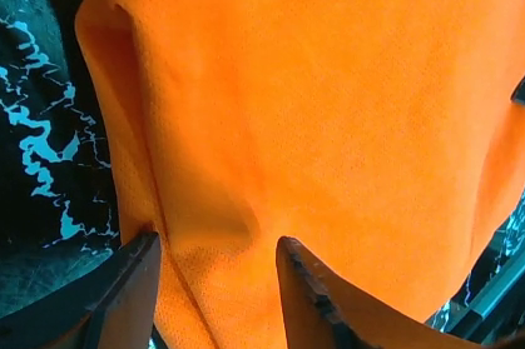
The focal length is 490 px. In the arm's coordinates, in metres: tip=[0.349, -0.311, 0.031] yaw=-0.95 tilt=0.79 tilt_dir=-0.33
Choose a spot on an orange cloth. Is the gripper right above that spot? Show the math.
Orange cloth: at (308, 64)
Where the gripper would land: (214, 246)
Error right in the image ≈ 0.034 m
Error up in the image ≈ 0.052 m
Image right, in the arm's axes = (cos(yaw), sin(yaw)) = (cos(-0.95), sin(-0.95)) = (0.582, -0.813)
Image up, in the arm's axes = (-sin(yaw), cos(yaw)) = (0.813, 0.582)
Move = error right × image right + error up × image up = 0.034 × (0.582, -0.813) + 0.052 × (0.813, 0.582) = (0.062, 0.003) m
Target = tip + move = (0.349, -0.311) + (0.062, 0.003) = (0.411, -0.308) m
Distance to move = √(0.062² + 0.003²) = 0.062 m
Lined up (within 0.02 m)? 0.062 ≥ 0.02, so no
